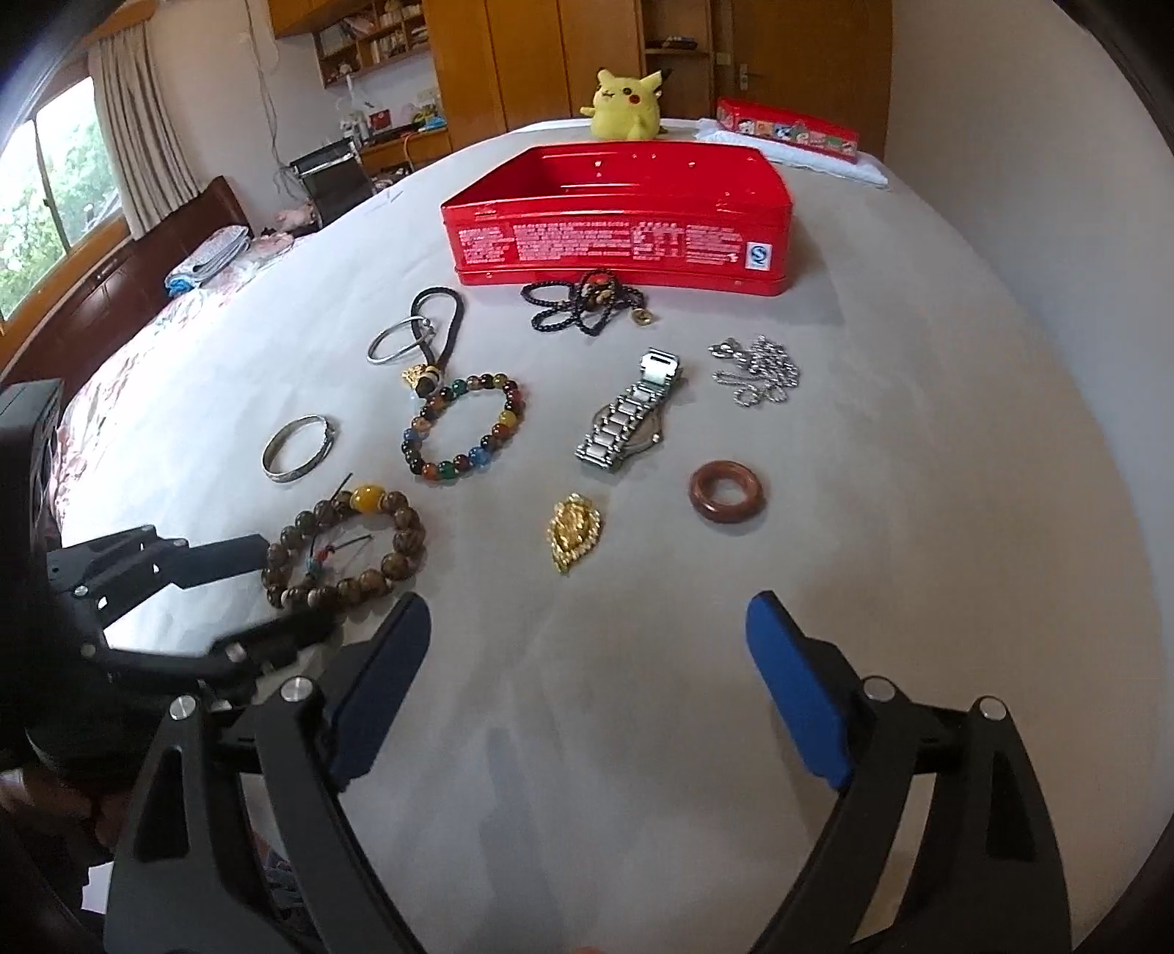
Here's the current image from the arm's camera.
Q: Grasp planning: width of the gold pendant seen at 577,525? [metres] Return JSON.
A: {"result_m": 0.023}
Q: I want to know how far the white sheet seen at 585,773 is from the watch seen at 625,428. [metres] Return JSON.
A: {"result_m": 0.139}
